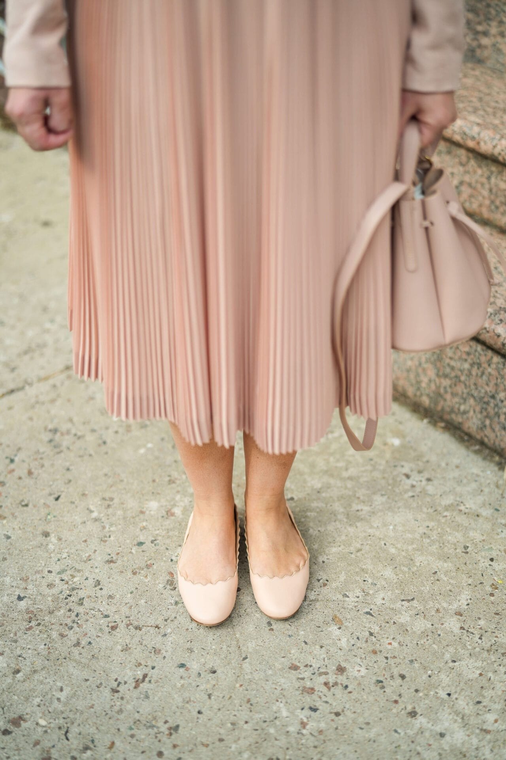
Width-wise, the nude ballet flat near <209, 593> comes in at 0.08 meters.
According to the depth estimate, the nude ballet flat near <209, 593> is 1.41 meters from the camera.
